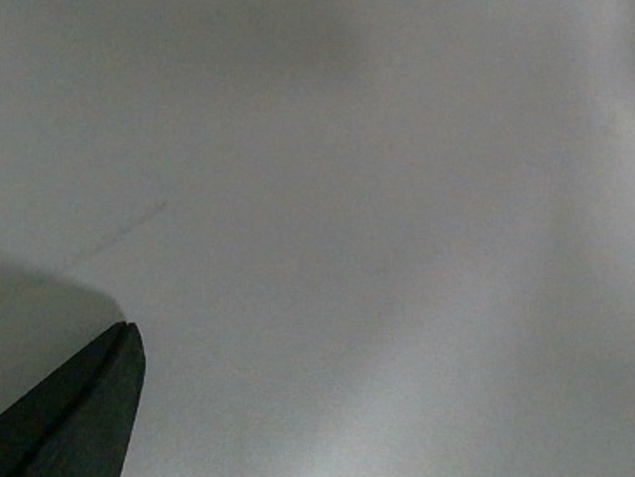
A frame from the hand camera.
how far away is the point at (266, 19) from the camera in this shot The distance from the camera to the point at (266, 19) is 11.1 centimeters.
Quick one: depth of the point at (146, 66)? From the lens, the point at (146, 66) is about 10.2 centimeters away.
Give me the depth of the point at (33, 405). The point at (33, 405) appears at a camera distance of 8.1 centimeters.
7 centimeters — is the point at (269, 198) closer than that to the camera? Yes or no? No.
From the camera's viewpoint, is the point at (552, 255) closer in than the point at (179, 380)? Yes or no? No.
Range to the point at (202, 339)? The estimated depth of the point at (202, 339) from the camera is 11.2 centimeters.
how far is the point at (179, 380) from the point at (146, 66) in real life The point at (146, 66) and the point at (179, 380) sit about 4.8 centimeters from each other.
